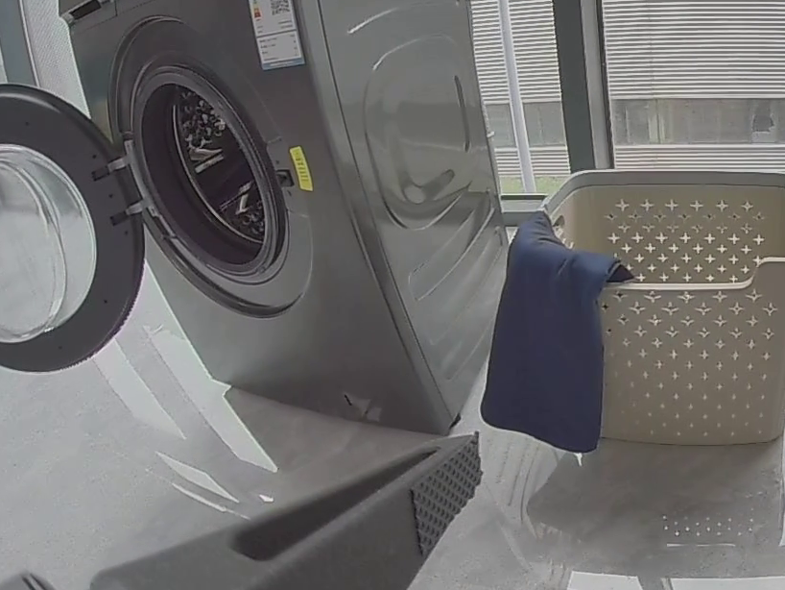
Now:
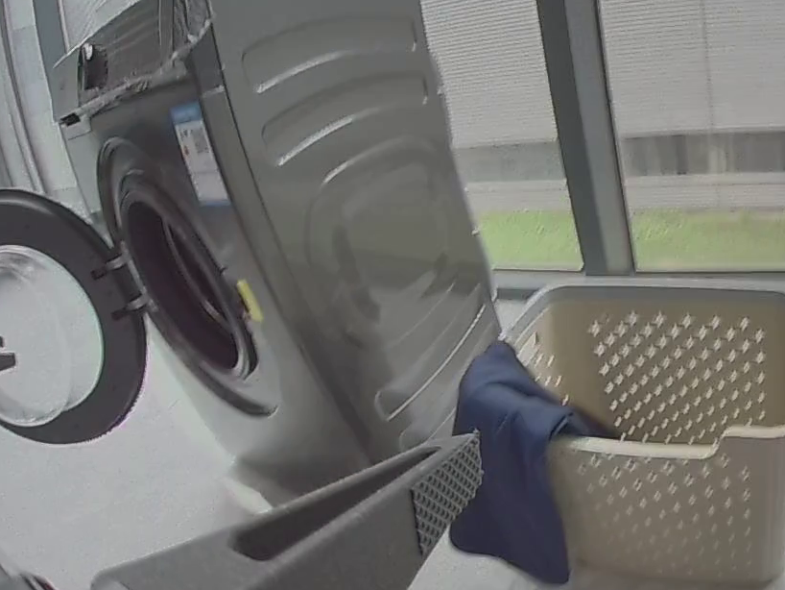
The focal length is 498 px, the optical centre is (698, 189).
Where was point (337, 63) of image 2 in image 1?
out of view
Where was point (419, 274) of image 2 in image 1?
[447, 166]
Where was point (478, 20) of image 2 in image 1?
out of view
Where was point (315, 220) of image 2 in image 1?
[370, 94]
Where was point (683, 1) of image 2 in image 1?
out of view
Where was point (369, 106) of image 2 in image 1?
out of view
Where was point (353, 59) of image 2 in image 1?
out of view
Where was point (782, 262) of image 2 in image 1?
hidden
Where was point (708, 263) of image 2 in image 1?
hidden
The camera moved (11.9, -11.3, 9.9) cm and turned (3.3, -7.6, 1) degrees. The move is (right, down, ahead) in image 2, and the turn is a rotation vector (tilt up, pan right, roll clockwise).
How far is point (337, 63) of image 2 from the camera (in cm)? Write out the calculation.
Match in image 1: out of view, so can't triangulate
Depth: about 52.2 cm
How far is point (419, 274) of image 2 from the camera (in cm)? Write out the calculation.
Match in image 1: (447, 166)
Lens distortion: too large to triangulate
Depth: about 67.6 cm
